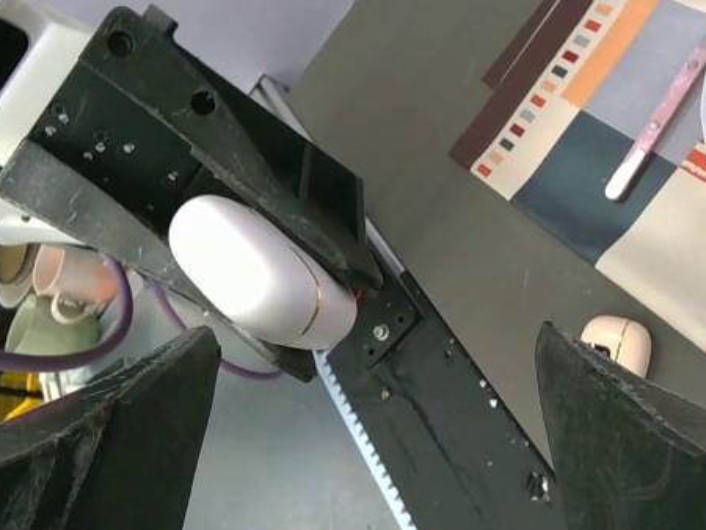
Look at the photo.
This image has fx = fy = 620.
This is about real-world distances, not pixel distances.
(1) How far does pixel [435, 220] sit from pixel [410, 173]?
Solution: 2.3 inches
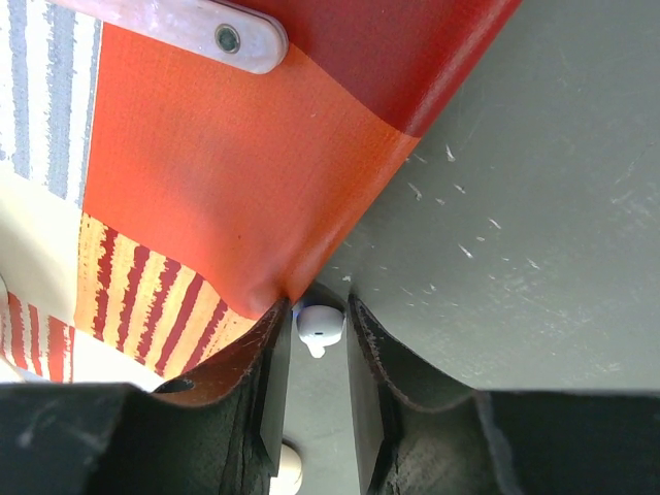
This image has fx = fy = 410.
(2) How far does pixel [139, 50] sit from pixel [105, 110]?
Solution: 1.0 inches
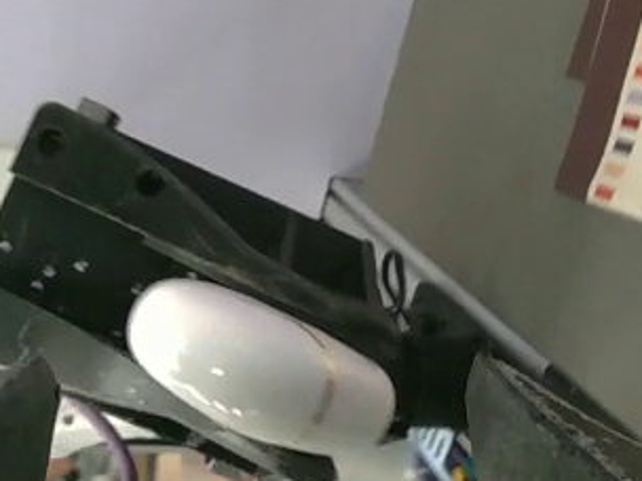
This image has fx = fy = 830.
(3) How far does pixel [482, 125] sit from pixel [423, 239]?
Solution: 4.2 inches
